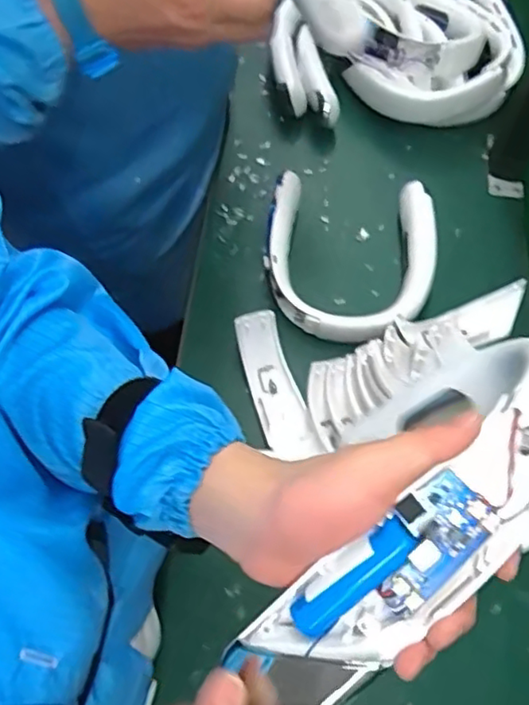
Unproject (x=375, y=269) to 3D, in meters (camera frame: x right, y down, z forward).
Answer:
(0.132, -0.098, 0.712)

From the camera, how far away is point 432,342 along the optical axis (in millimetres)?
603

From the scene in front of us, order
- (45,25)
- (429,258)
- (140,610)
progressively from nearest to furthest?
(45,25) → (140,610) → (429,258)

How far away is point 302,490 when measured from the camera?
0.254m

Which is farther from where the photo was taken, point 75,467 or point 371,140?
point 371,140

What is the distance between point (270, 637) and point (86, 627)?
0.099 metres

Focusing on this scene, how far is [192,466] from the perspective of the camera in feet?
0.900

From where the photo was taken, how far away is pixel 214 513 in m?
0.275

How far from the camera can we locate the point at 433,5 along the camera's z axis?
822 mm

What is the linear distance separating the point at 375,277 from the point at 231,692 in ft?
1.723

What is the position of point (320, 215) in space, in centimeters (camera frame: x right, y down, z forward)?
(7.0, -17.3, 75.7)

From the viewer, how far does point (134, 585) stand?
43.5 cm

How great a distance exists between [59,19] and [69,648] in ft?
1.238

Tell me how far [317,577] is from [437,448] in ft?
0.266

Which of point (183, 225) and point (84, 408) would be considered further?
point (183, 225)

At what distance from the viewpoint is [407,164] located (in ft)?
2.566

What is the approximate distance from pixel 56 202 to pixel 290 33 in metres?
0.452

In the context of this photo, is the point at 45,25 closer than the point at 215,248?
Yes

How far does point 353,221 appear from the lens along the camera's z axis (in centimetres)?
74.1

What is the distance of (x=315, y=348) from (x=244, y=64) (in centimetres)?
44.8

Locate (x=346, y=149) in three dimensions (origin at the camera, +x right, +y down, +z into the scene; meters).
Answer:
(0.110, -0.272, 0.802)

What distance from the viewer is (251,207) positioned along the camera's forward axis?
29.52 inches

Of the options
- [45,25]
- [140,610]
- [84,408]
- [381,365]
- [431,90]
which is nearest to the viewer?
[84,408]
